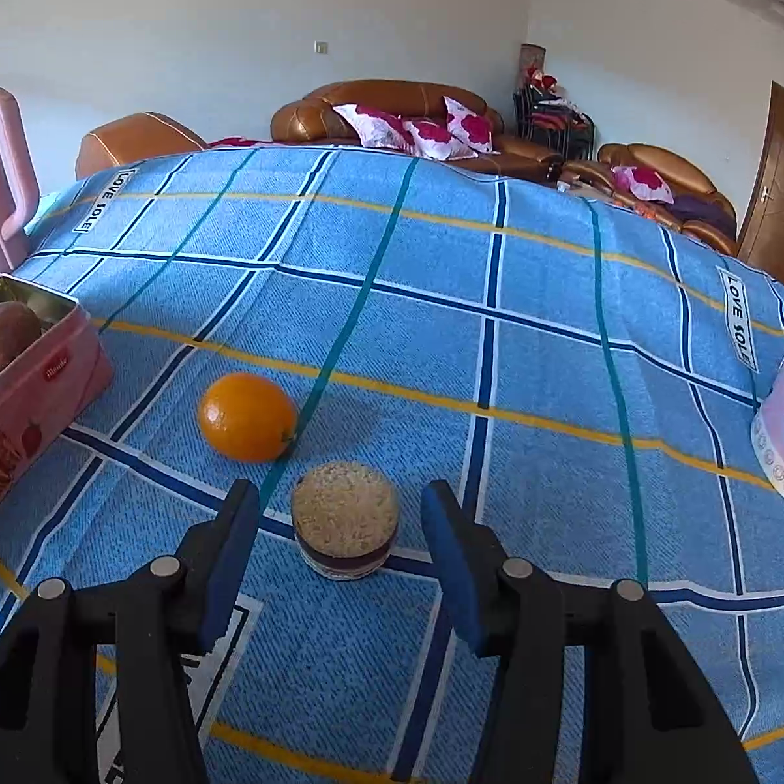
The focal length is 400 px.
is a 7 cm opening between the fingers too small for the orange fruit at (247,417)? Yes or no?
No
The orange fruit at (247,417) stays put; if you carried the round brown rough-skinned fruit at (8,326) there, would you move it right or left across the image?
right
